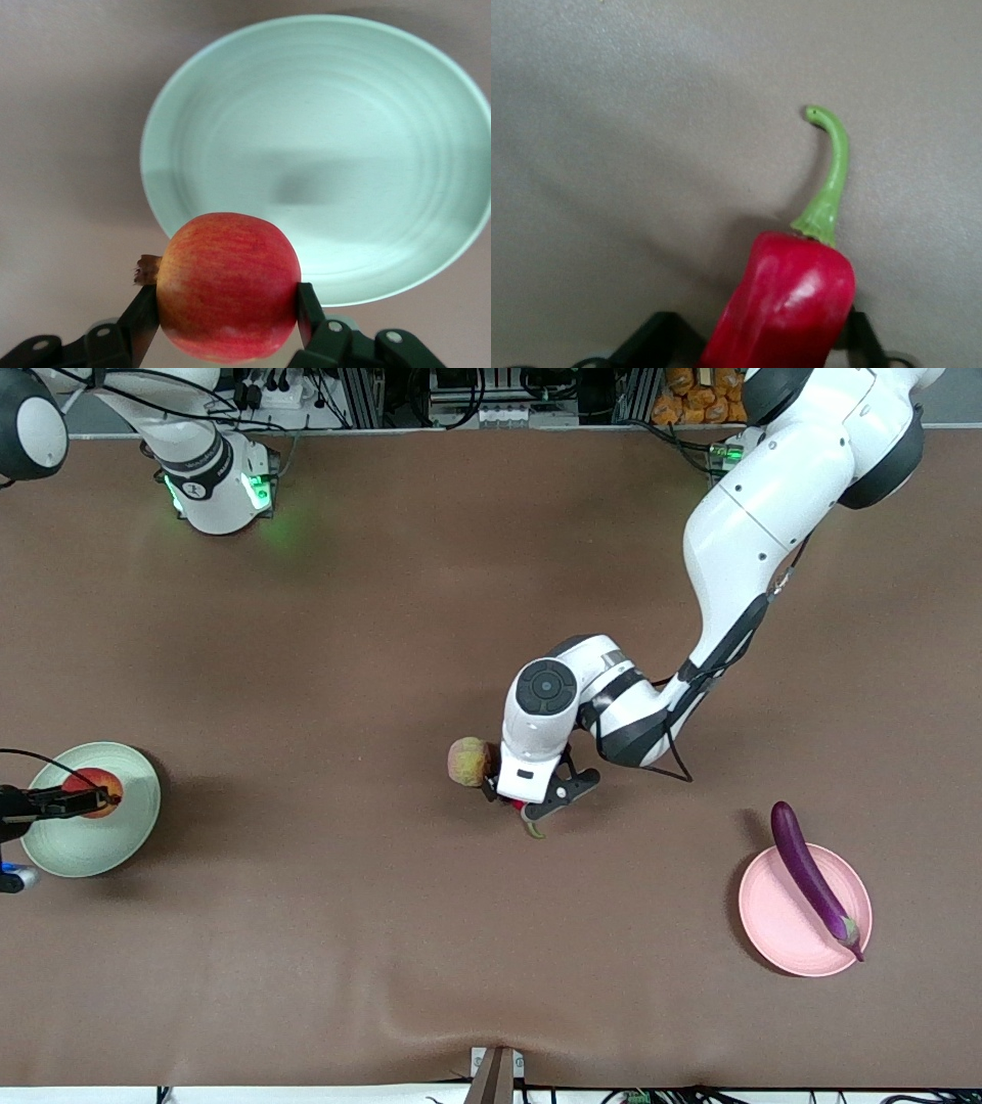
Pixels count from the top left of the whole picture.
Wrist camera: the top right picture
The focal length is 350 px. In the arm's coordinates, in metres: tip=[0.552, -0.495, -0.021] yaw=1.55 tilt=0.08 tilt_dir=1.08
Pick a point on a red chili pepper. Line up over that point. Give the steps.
Red chili pepper: at (779, 326)
Where the gripper would land: (761, 336)
Error right in the picture ≈ 0.006 m
Error up in the picture ≈ 0.030 m
Picture right, in the arm's axes = (cos(yaw), sin(yaw)) = (cos(1.55), sin(1.55)) = (0.021, 1.000)
Picture up, in the arm's axes = (-sin(yaw), cos(yaw)) = (-1.000, 0.021)
Move = error right × picture right + error up × picture up = 0.006 × (0.021, 1.000) + 0.030 × (-1.000, 0.021) = (-0.030, 0.007) m
Goal = tip + move = (0.552, -0.495) + (-0.030, 0.007) = (0.522, -0.488) m
Length of the move = √((-0.030)² + 0.007²) = 0.031 m
Lined up to begin with (within 0.02 m)? 0.031 ≥ 0.02, so no
